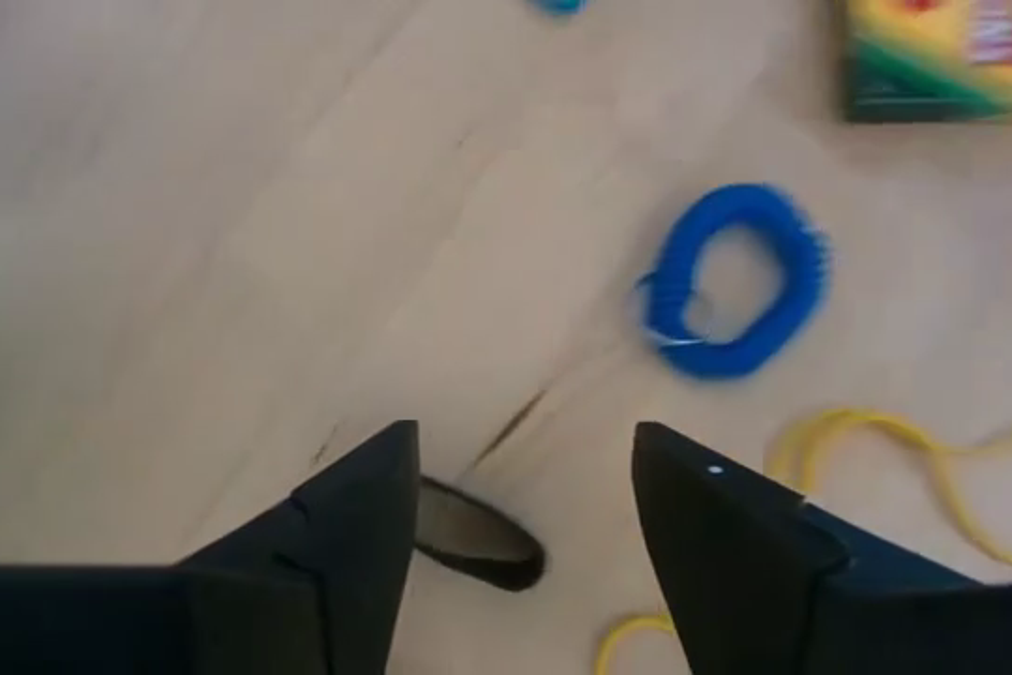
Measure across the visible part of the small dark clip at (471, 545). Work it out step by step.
Physical size ~ 1.9 cm
Opposite edges: (459, 571), (490, 507)
Size in the image = sqrt((490 - 459)**2 + (571 - 507)**2) = 71 px
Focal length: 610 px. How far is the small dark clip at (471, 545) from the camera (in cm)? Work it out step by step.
Depth = focal length * physical size / size in the image = 610 * 1.9 / 71 = 16.3 cm
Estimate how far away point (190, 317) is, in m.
0.167
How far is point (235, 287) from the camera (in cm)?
16.8
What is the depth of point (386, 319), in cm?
16.8
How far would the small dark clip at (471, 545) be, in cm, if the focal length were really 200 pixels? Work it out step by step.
Depth = focal length * physical size / size in the image = 200 * 1.9 / 71 = 5.4 cm
